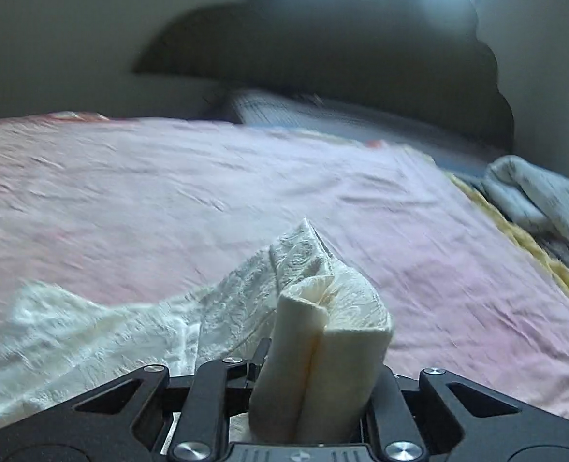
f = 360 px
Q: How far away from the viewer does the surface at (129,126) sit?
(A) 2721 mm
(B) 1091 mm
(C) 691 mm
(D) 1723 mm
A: C
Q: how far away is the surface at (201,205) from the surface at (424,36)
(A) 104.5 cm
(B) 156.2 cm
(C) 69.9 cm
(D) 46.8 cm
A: B
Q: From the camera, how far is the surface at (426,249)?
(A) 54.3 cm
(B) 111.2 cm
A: A
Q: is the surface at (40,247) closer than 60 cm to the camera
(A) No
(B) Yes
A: B
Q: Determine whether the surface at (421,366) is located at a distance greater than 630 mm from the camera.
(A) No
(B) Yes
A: A
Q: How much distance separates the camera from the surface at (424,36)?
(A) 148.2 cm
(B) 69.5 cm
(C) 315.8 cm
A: A
